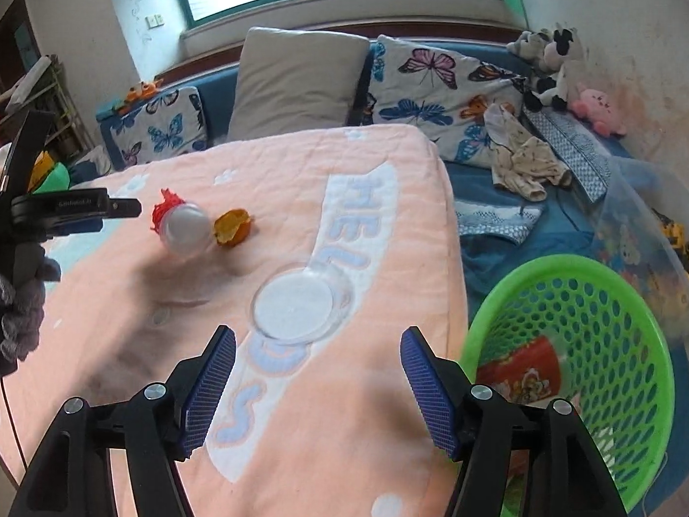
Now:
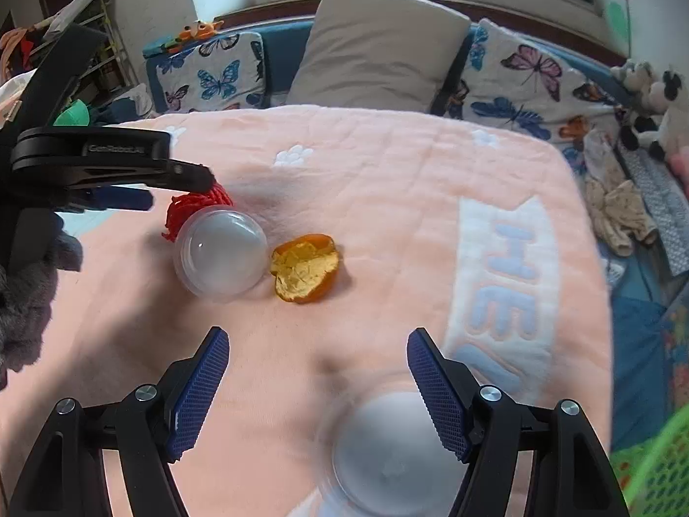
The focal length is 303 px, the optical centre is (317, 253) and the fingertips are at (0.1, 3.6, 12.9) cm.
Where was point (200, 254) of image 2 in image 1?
[174, 230]
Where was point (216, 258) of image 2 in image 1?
[183, 231]
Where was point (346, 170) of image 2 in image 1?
[258, 176]
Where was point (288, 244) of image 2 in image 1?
[222, 216]
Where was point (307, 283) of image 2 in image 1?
[232, 231]
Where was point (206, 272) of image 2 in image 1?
[178, 237]
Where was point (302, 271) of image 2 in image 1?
[230, 228]
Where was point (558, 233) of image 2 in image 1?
[401, 177]
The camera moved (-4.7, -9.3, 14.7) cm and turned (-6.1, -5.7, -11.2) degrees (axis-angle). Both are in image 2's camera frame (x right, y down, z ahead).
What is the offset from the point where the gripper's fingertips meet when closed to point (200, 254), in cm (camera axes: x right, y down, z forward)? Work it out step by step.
In image 1: (174, 230)
Lens distortion: too large to triangulate
Depth by eye ≈ 18.3 cm
Right of the camera ≈ -7.5 cm
Down from the camera ≈ 0.1 cm
From the fingertips = (right, down, depth) - fingertips = (-7.5, 0.1, 18.3) - (0.1, 3.6, 12.9) = (-7.6, -3.5, 5.4) cm
Between the fingers? no
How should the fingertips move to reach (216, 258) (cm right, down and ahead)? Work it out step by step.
In image 1: (183, 231)
Lens distortion: too large to triangulate
Depth by eye ≈ 18.3 cm
Right of the camera ≈ -6.4 cm
Down from the camera ≈ 0.4 cm
From the fingertips = (right, down, depth) - fingertips = (-6.4, 0.4, 18.3) - (0.1, 3.6, 12.9) = (-6.5, -3.2, 5.4) cm
Between the fingers? no
